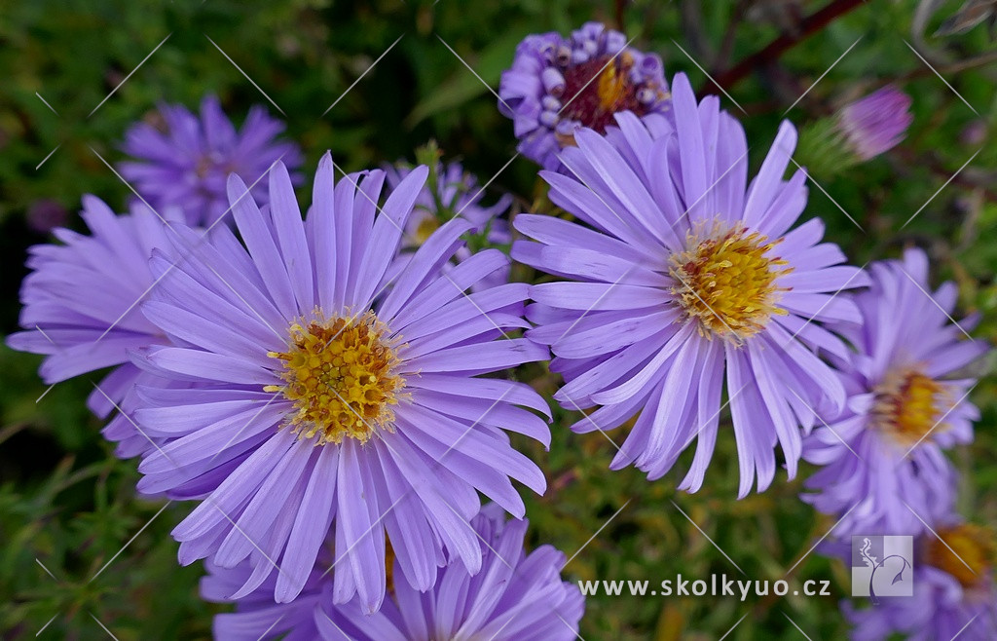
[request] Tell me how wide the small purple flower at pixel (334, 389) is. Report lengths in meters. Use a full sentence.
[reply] The small purple flower at pixel (334, 389) measures 0.035 meters across.
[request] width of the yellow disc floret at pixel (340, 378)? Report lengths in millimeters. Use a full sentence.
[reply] The yellow disc floret at pixel (340, 378) is roughly 10 millimeters across.
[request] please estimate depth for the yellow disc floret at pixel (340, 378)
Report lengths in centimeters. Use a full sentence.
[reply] The camera sees the yellow disc floret at pixel (340, 378) at a depth of 7.9 centimeters.
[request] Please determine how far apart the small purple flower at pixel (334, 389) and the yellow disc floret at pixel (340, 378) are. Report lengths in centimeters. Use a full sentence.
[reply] The 3D distance between the small purple flower at pixel (334, 389) and the yellow disc floret at pixel (340, 378) comes to 0.1 centimeters.
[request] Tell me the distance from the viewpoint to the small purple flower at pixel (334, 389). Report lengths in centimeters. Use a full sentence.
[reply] The small purple flower at pixel (334, 389) appears at a camera distance of 7.8 centimeters.
